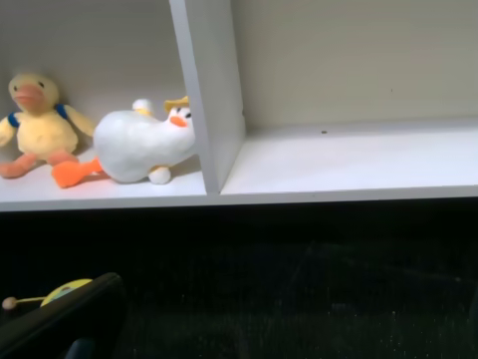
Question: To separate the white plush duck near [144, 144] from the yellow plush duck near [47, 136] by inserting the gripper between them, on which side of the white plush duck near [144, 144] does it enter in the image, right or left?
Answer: left

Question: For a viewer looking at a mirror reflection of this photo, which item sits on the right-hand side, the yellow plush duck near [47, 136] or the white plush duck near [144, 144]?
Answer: the yellow plush duck

